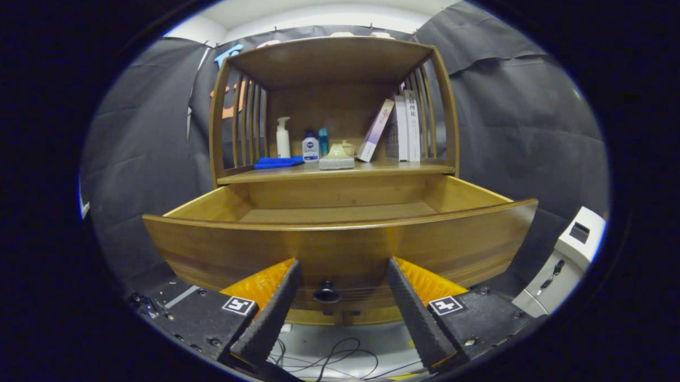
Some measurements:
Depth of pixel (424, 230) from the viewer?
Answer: The depth is 5.2 inches.
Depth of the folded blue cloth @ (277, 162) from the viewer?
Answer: The depth is 20.8 inches.
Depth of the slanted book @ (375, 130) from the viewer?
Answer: The depth is 19.8 inches.
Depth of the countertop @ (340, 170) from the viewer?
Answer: The depth is 13.6 inches.
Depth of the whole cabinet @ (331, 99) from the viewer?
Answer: The depth is 24.0 inches.
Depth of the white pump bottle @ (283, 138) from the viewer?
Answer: The depth is 22.6 inches.
